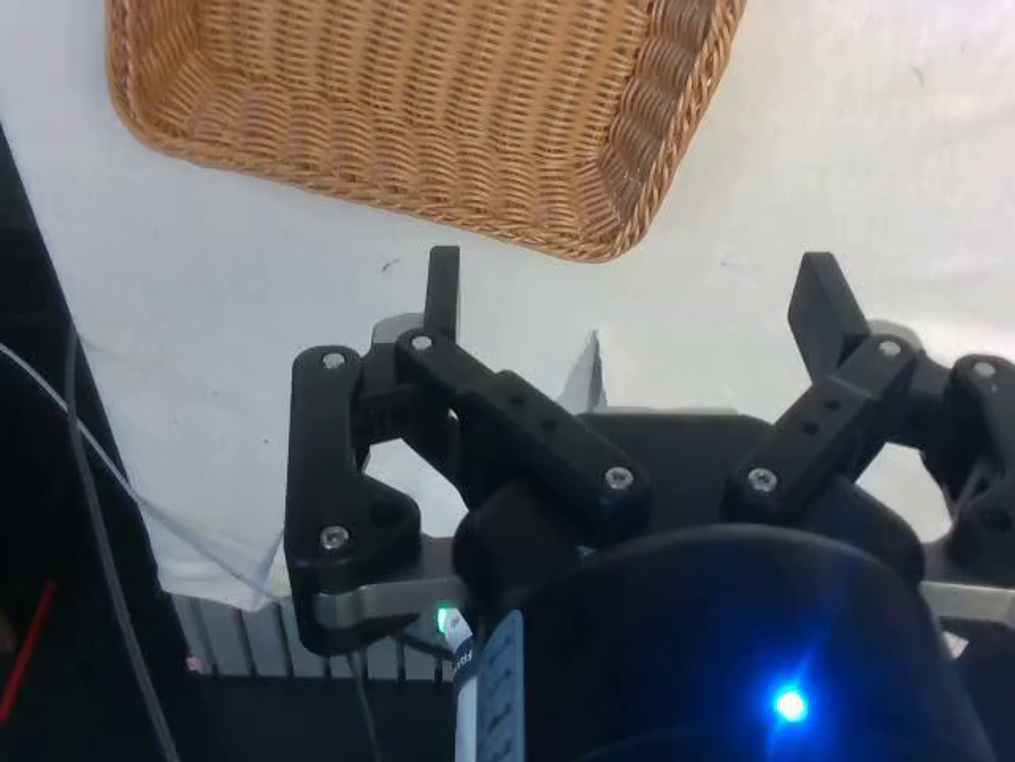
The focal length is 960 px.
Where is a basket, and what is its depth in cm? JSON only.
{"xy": [530, 123], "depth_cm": 56.5}
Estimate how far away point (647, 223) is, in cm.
55.3
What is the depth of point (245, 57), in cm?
53.9
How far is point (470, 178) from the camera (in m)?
0.566
